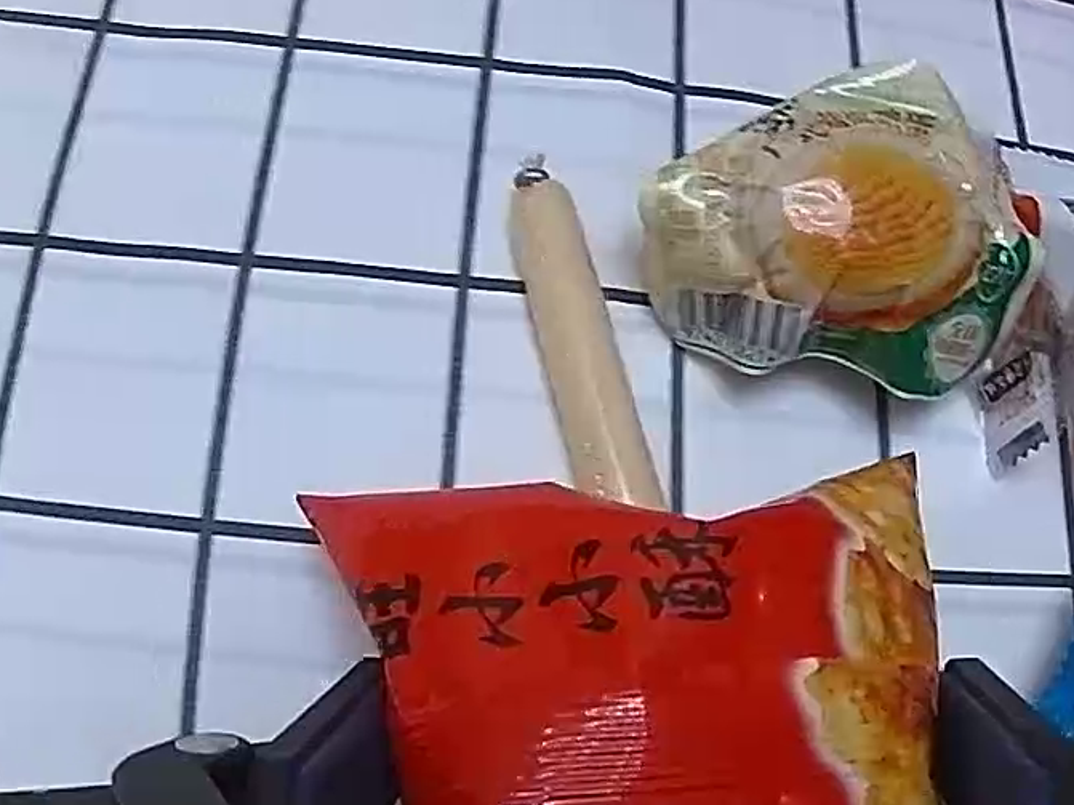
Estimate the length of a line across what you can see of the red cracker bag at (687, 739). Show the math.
Physical size ≈ 6.1 cm
Edges: (397, 775), (933, 710)
Size in pixels = √((933 − 397)² + (775 − 710)²) = 540 px
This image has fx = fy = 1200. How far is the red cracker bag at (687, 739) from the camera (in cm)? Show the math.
Distance = focal length × physical size ÷ size in pixels = 1200 × 6.1 ÷ 540 = 13.6 cm
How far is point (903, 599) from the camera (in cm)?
13.9
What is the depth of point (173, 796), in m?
0.090
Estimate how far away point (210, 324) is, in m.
0.190
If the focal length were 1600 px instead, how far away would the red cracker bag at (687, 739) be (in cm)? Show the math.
Distance = focal length × physical size ÷ size in pixels = 1600 × 6.1 ÷ 540 = 18.1 cm
